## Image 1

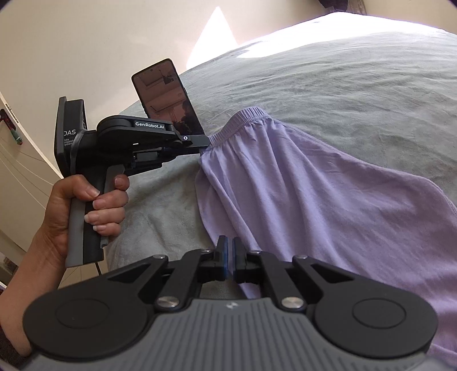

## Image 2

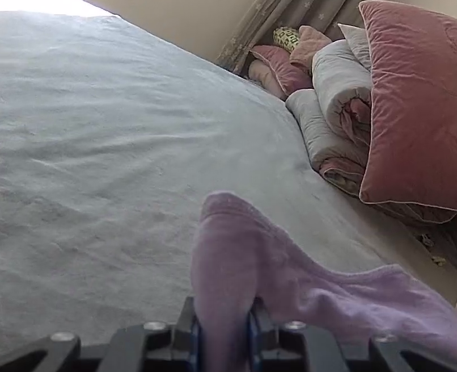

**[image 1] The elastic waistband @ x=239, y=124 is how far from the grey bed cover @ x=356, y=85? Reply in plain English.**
0.229 meters or so.

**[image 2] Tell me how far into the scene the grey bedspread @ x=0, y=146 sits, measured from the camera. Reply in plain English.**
The depth is 0.432 meters.

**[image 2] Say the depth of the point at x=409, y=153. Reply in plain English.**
Close to 0.894 meters.

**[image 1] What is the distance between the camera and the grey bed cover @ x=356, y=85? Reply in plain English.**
Maybe 0.286 meters.

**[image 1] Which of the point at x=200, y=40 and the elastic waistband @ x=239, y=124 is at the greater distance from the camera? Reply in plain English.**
Looks like the point at x=200, y=40.

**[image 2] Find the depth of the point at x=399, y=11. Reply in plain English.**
It's about 1.078 meters away.

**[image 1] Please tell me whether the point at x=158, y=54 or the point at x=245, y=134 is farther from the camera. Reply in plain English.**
Probably the point at x=158, y=54.

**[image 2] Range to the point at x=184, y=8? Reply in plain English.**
The depth is 2.293 meters.

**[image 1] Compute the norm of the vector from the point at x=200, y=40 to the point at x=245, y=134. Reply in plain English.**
Somewhere around 1.479 meters.

